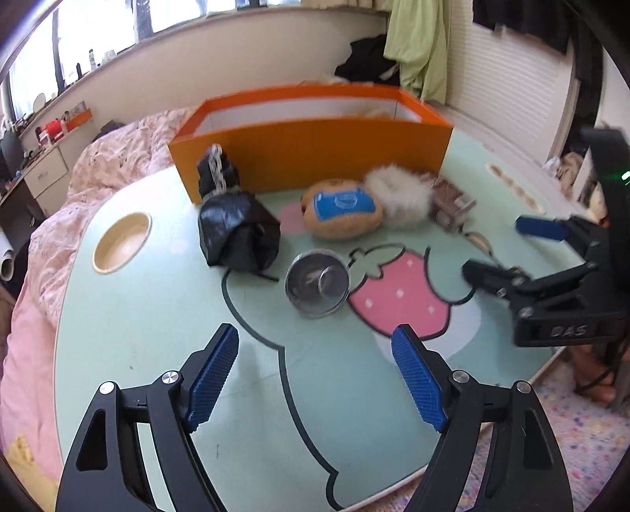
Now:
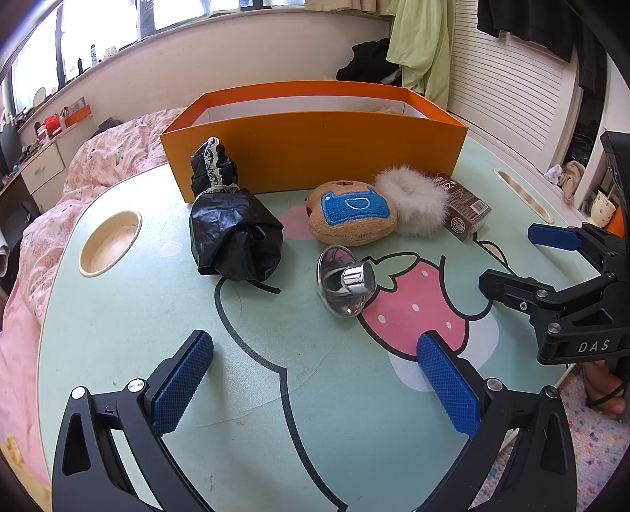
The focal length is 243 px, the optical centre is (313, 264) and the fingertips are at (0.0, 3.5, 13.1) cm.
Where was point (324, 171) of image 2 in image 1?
[318, 172]
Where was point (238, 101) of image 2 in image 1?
[237, 106]
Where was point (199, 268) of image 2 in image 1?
[208, 262]
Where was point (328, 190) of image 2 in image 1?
[320, 190]
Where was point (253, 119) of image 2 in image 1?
[252, 128]
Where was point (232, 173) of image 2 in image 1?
[234, 177]
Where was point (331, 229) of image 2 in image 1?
[322, 225]
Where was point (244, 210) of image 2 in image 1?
[246, 210]
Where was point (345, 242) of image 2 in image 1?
[335, 236]
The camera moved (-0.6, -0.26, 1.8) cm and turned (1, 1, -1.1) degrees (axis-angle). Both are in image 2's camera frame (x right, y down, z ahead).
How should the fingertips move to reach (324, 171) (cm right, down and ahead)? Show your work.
Match in image 1: (318, 172)
Lens distortion: small
Corrected for the turn = (318, 172) rotated by (-1, -1, 1.1) degrees = (315, 177)
Disparity in x = 315 - 324 = -9 px, too small to triangulate
Depth by eye ~ 17.2 cm
Right of the camera ~ 0.9 cm
Down from the camera ~ -6.9 cm
Offset = (right, down, depth) - fingertips = (0.9, -6.9, 17.2) - (0.0, 3.5, 13.1) = (0.9, -10.4, 4.1) cm
Would the fingertips close on that exact spot? no
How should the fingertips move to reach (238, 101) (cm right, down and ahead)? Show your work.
Match in image 1: (237, 106)
Lens distortion: too large to triangulate
Depth by eye ~ 20.6 cm
Right of the camera ~ -8.0 cm
Down from the camera ~ -17.2 cm
Offset = (right, down, depth) - fingertips = (-8.0, -17.2, 20.6) - (0.0, 3.5, 13.1) = (-8.0, -20.7, 7.5) cm
Would the fingertips close on that exact spot? no
